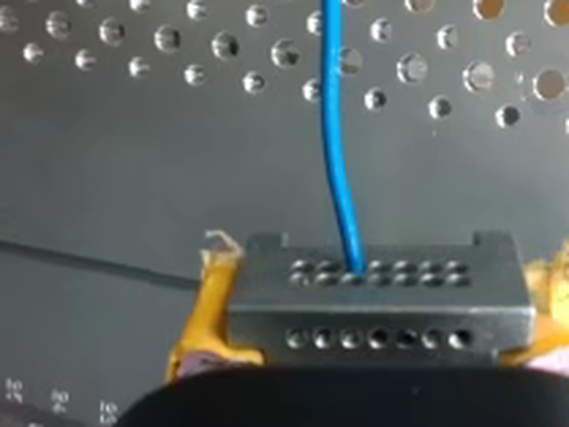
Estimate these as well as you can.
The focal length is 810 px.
From the camera's point of view, is the surface at <238, 316> more than 6 centimeters away?
yes

How far does the camera sit from the surface at <404, 164> (cm)? A rough figure will do. Reply in plain English.
Seen from the camera, the surface at <404, 164> lies at a depth of 24 centimeters.

What's the depth to the surface at <567, 72> (cm)? A rough figure will do. Reply in plain English.
From the lens, the surface at <567, 72> is about 22 centimeters away.

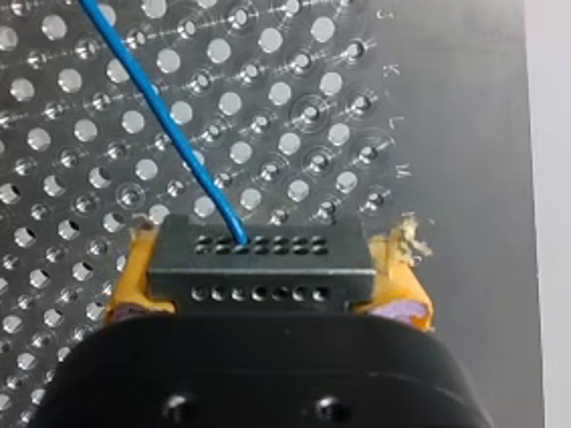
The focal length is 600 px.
From the camera's point of view, is the surface at <265, 152> more than 10 centimeters away?
yes

How far does the camera sit from the surface at <315, 263> (cm)? A rough figure will do. Reply in plain English.
Seen from the camera, the surface at <315, 263> lies at a depth of 12 centimeters.

What's the depth to the surface at <467, 108> (cm)? A rough figure will do. Reply in plain English.
From the lens, the surface at <467, 108> is about 24 centimeters away.

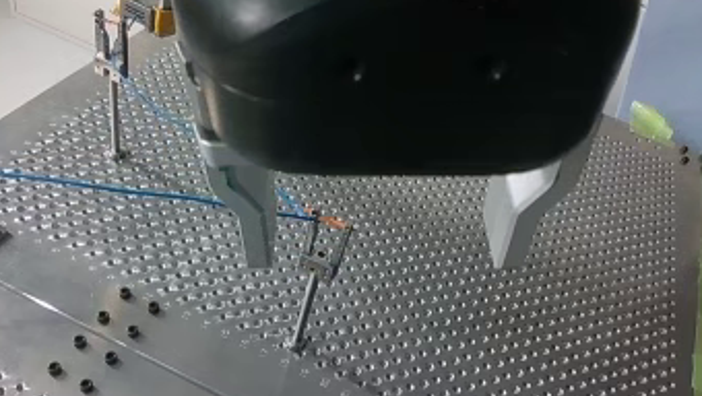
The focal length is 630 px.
From the camera's point of view, is the surface at <651, 246> more than 100 centimeters away?
no

How far does the camera sit from the surface at <616, 265> (cm)? A rough figure will do. Reply in plain English.
Seen from the camera, the surface at <616, 265> lies at a depth of 75 centimeters.

What's the depth to the surface at <690, 258> (cm)? A rough figure will do. Reply in plain English.
From the lens, the surface at <690, 258> is about 79 centimeters away.

